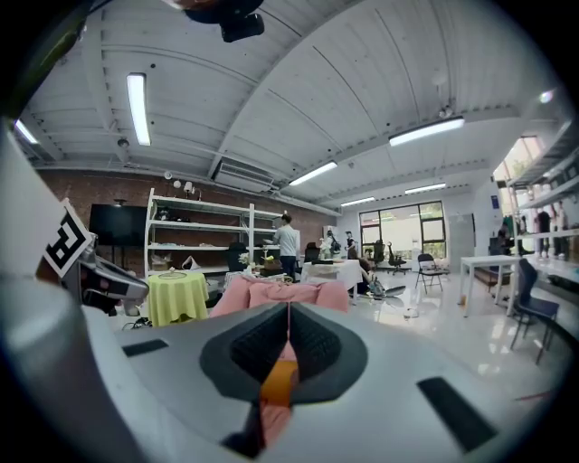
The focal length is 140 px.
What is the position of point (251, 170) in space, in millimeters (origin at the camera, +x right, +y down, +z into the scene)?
(-859, -1364, 2733)

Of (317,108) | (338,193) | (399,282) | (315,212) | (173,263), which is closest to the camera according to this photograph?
(317,108)

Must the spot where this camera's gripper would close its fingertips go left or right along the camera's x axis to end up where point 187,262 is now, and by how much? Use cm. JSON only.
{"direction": "left", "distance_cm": 184.5}

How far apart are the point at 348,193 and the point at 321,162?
74.87 inches

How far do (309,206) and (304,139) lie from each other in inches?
106.06

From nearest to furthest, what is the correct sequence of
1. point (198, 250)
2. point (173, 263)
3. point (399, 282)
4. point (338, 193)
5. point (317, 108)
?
point (317, 108)
point (173, 263)
point (198, 250)
point (399, 282)
point (338, 193)

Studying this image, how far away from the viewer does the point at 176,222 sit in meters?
1.889

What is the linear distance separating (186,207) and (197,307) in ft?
7.061

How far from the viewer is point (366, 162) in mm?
2673

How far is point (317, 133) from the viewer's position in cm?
194.0

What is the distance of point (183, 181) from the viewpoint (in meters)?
2.434

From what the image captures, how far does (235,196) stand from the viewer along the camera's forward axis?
128.07 inches

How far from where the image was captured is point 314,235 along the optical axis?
5180 mm

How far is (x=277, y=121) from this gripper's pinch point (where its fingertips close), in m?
2.353

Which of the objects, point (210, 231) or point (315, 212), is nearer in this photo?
point (210, 231)

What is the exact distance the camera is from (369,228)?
486.3 centimetres

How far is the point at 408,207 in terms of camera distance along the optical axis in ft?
13.096

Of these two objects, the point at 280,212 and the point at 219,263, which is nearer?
the point at 219,263

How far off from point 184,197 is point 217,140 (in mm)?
1423

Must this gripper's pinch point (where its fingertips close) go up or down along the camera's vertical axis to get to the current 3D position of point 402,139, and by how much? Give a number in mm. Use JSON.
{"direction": "up", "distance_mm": 1404}

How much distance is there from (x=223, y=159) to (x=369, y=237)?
5267 millimetres

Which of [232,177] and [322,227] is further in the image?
[322,227]

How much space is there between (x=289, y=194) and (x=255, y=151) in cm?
234.0

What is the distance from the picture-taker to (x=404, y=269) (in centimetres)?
403.6

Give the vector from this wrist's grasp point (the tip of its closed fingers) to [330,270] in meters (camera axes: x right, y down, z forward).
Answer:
(0.497, 0.418, 1.554)

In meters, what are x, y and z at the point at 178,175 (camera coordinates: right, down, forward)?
(-2.377, -1.216, 2.266)

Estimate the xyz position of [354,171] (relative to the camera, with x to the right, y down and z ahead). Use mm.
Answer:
(1569, -1570, 3099)
